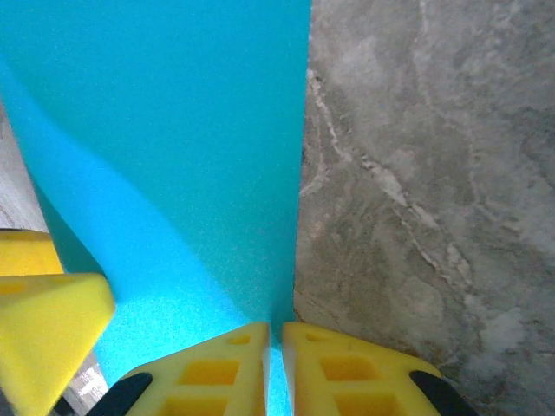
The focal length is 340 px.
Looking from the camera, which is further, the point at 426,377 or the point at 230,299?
the point at 230,299

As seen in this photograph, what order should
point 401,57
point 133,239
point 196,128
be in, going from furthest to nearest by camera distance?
point 133,239, point 196,128, point 401,57

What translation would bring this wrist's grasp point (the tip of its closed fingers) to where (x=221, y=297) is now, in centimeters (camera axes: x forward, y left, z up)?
(0.1, 1.7, 1.1)

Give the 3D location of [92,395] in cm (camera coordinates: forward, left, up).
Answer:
(24.2, 13.5, -13.6)

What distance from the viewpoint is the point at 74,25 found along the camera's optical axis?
8.5 centimetres

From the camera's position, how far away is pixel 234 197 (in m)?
0.080

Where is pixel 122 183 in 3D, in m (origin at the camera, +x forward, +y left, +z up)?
(0.095, 0.044, 0.007)

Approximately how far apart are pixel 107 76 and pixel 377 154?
0.071m

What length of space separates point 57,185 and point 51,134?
0.054 ft

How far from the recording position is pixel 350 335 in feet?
0.261

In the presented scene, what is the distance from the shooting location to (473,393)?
6.6 centimetres

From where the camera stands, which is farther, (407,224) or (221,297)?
(221,297)

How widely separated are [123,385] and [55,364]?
0.045 metres

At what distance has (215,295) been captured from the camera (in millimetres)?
94

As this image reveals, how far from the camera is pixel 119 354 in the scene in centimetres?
13.0

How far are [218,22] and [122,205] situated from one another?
0.192ft

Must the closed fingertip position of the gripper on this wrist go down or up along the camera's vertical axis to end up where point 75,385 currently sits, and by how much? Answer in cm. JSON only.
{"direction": "down", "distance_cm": 10.4}

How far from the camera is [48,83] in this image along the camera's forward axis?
9.6 cm

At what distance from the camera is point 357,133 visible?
0.062 metres

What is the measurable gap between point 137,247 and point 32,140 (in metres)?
0.049

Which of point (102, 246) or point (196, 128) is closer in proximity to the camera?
point (196, 128)

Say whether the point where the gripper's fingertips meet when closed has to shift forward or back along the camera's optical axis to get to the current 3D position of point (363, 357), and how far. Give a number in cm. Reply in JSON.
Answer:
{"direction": "back", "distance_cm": 2.3}

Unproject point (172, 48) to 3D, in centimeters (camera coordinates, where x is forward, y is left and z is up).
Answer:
(7.4, 2.3, 3.5)

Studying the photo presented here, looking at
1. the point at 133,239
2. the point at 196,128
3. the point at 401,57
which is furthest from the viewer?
the point at 133,239

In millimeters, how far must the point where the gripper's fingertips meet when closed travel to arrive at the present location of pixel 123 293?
57

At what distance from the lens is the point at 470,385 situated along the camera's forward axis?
6.5cm

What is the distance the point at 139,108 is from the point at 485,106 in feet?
0.245
